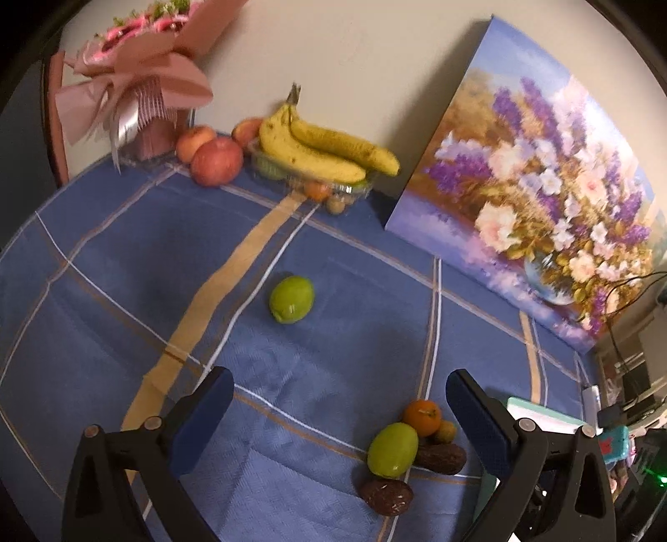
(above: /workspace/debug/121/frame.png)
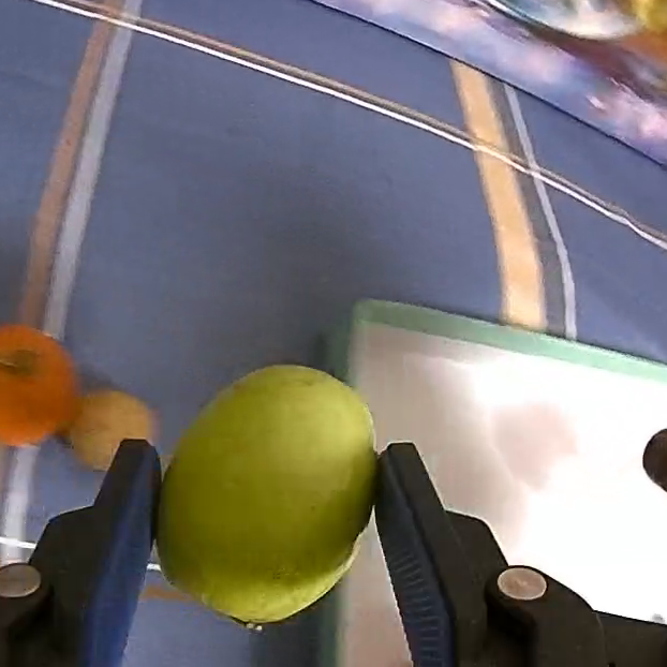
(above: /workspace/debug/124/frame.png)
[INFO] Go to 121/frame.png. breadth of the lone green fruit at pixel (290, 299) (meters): 0.04
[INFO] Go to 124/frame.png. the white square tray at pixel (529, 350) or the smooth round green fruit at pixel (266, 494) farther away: white square tray
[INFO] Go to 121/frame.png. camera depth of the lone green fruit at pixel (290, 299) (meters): 0.22
